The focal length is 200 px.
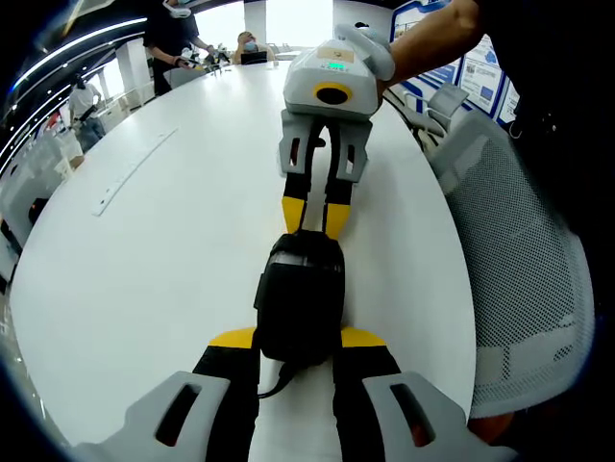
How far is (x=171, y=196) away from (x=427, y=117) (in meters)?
2.116

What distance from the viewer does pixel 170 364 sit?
0.134 m

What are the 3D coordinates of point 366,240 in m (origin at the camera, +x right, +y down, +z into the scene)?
(0.073, 0.007, 0.227)

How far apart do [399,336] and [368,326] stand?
3.5cm

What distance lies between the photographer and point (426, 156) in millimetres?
345

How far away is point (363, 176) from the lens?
294 millimetres

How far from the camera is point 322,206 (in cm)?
25.1

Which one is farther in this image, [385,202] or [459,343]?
[385,202]

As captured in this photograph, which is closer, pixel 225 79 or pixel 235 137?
pixel 235 137

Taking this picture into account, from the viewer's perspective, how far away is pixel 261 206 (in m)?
0.249

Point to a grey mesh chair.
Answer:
(519,290)

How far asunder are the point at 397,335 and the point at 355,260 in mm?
92

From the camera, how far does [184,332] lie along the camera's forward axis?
15.5 centimetres

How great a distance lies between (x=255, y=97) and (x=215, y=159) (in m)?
0.382

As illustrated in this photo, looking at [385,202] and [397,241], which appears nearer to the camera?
[397,241]

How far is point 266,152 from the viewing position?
1.062 feet

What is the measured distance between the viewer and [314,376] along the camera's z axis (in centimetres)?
13.8

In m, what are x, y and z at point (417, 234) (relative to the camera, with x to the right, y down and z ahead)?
(0.149, 0.000, 0.235)
